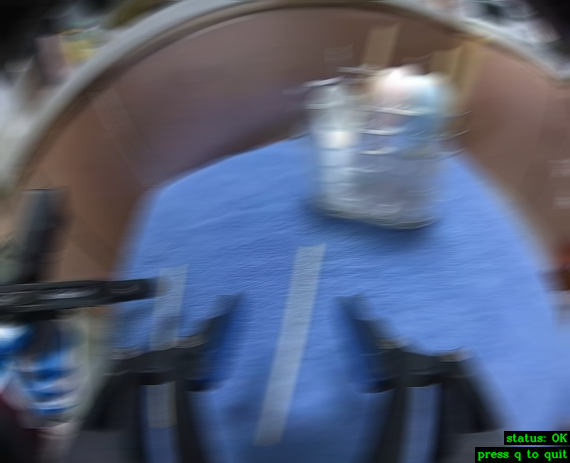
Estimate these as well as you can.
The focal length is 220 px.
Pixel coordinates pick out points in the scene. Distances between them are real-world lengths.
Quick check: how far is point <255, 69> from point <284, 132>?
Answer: 16.4cm
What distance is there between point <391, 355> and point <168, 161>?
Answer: 47.0cm
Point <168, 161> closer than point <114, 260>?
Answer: yes
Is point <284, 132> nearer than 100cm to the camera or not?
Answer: yes
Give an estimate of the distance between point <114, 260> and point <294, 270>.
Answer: 53.6cm
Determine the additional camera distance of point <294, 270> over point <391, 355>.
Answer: 15.3cm
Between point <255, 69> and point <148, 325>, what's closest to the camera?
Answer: point <148, 325>
